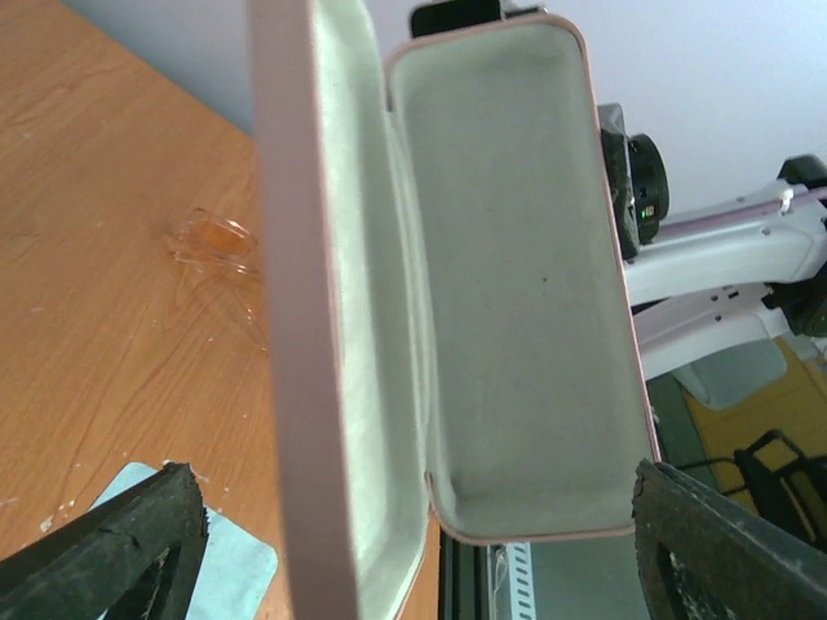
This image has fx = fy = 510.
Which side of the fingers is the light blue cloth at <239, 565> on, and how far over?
left by 12.5 centimetres
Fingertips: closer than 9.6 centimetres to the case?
yes
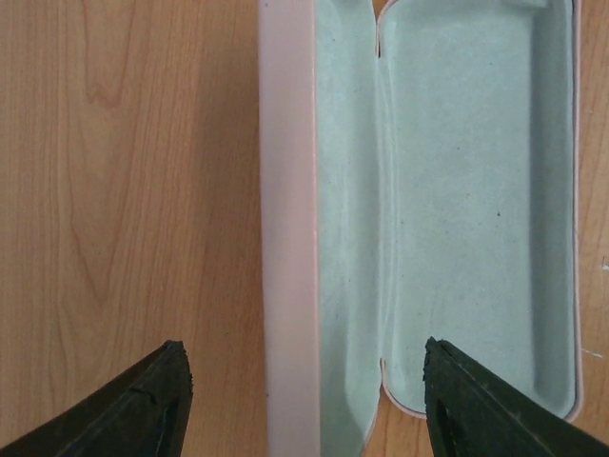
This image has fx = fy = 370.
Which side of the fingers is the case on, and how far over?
right by 4.6 centimetres
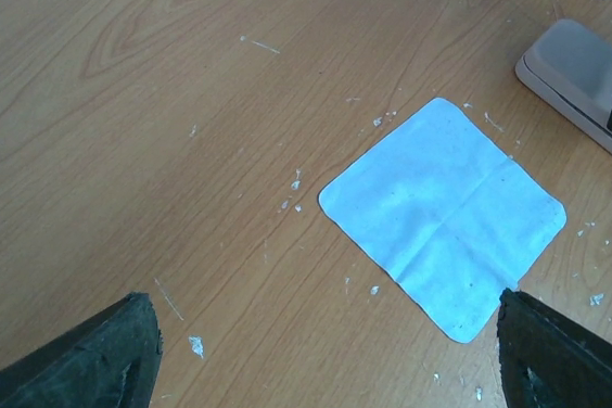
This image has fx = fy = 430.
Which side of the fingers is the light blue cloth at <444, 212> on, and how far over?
right by 8.2 centimetres
